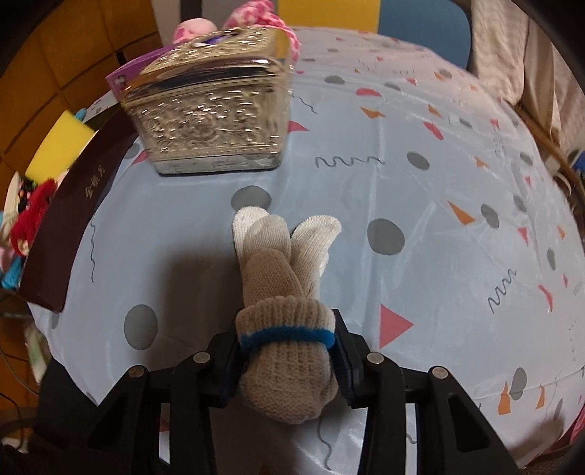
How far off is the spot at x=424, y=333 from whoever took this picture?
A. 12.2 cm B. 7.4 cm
A
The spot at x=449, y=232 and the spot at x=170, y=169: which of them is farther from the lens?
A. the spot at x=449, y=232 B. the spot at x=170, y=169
B
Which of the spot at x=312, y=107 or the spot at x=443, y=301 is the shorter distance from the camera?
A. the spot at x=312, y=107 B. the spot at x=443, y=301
B
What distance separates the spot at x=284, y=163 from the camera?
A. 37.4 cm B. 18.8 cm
B
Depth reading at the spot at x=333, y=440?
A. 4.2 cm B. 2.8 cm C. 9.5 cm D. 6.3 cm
C
